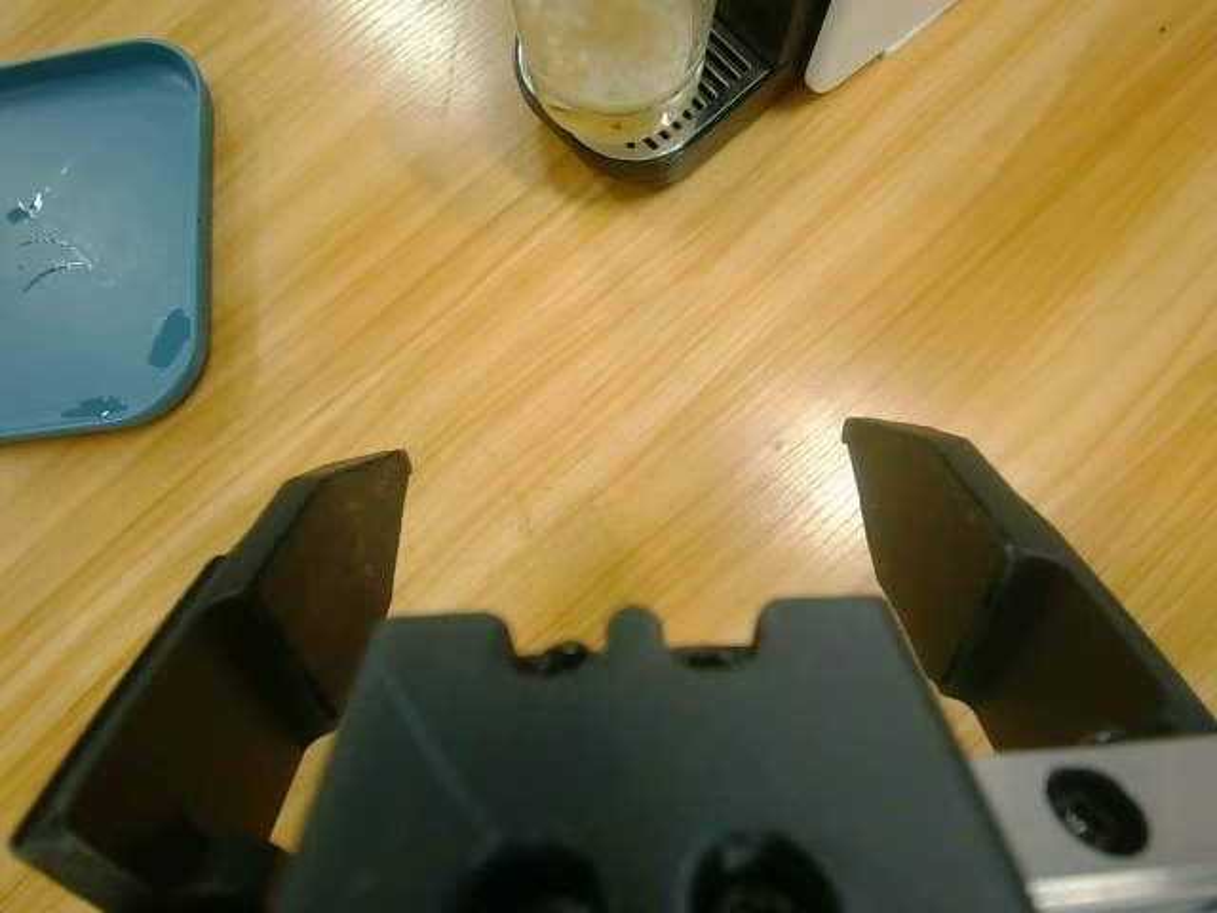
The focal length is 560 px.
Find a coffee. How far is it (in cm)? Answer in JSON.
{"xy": [618, 128], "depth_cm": 20.6}
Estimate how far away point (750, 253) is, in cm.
23.2
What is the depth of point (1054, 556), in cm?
7.0
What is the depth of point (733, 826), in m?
0.041
